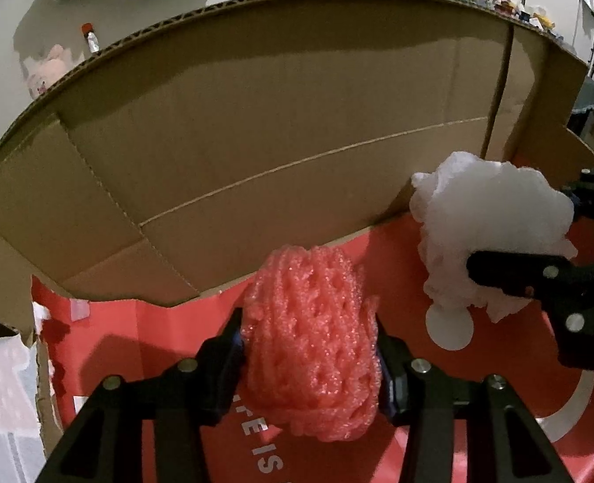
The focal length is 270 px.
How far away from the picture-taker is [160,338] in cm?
13.6

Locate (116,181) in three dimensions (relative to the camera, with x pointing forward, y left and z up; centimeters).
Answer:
(8.6, 7.0, 2.4)

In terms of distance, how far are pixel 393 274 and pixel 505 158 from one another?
150 mm

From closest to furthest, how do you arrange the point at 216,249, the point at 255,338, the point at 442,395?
1. the point at 442,395
2. the point at 255,338
3. the point at 216,249

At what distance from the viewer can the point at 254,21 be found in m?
0.064

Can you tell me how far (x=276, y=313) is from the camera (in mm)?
89

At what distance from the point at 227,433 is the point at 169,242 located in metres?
0.101

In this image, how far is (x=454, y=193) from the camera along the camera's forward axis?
117 millimetres

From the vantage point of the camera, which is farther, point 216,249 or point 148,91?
point 216,249

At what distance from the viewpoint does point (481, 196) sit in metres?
0.104

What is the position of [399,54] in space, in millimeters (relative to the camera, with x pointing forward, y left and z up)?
(87, -42, 78)

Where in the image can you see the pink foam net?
(308, 346)

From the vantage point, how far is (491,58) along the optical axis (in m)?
0.094

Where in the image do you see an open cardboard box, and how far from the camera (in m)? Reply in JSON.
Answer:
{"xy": [287, 116], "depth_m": 0.096}

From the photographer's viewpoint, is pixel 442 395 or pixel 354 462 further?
pixel 354 462

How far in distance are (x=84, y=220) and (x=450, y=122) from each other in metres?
0.190

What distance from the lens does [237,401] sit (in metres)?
0.119

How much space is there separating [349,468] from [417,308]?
94mm

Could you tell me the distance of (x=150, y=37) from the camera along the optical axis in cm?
5.5
